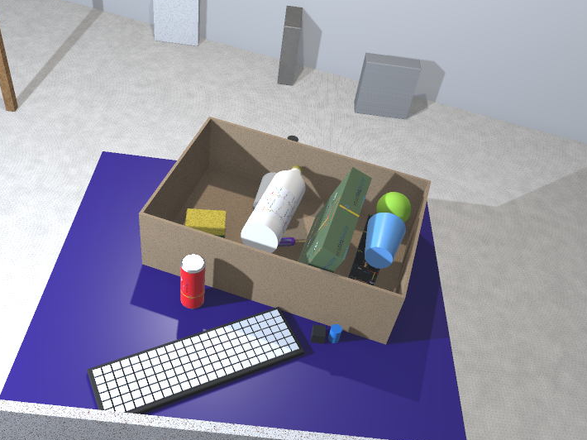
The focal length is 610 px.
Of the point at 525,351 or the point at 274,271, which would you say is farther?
the point at 525,351

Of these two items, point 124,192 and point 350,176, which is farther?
point 124,192

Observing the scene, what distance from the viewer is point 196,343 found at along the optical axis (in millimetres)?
1303

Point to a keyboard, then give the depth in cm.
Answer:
(193,363), 126.5 cm

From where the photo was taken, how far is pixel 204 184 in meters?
1.67

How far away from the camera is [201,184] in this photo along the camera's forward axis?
167.0 centimetres

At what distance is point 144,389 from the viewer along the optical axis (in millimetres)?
1209

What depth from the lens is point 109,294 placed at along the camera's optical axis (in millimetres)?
1381

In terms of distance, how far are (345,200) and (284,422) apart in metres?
0.50

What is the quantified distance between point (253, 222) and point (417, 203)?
0.48 metres

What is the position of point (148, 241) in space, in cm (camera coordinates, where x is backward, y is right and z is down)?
(-139.0, -33.1, 5.0)

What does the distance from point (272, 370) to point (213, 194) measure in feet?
1.81

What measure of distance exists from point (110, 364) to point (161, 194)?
40.1 centimetres

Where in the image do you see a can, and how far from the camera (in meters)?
(193, 280), 1.306 meters

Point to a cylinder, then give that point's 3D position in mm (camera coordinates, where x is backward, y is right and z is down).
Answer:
[335, 333], at (-1340, 92, 249)

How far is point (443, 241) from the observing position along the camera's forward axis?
289.1 centimetres

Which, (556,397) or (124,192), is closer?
(124,192)

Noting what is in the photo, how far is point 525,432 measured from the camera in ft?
7.36

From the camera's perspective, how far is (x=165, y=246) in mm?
1383

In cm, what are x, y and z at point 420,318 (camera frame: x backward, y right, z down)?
(-144.7, 30.0, 23.1)
